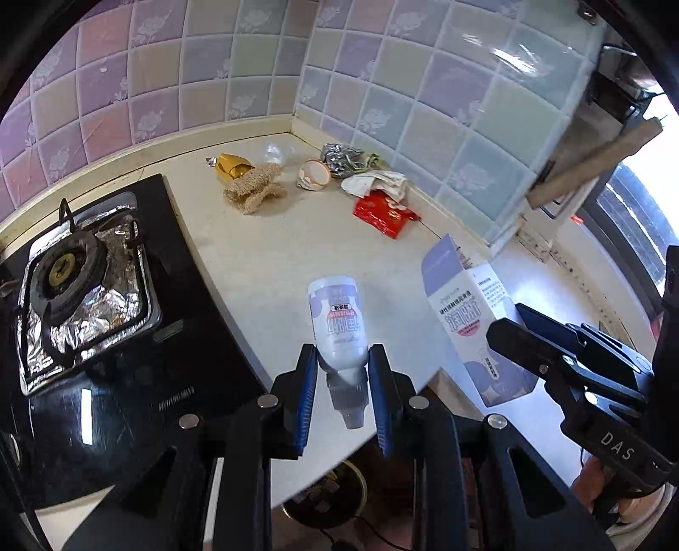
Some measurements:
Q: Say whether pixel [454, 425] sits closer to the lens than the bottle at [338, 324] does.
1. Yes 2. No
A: 1. Yes
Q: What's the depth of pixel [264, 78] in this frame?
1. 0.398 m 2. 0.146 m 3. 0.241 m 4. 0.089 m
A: 1. 0.398 m
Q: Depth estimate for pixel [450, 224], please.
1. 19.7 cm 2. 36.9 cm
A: 2. 36.9 cm
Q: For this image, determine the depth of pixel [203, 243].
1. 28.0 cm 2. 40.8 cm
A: 1. 28.0 cm
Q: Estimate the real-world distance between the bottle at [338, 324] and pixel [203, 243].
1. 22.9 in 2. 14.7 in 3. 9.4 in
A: 3. 9.4 in
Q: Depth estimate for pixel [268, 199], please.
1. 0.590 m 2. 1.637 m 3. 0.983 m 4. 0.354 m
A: 4. 0.354 m
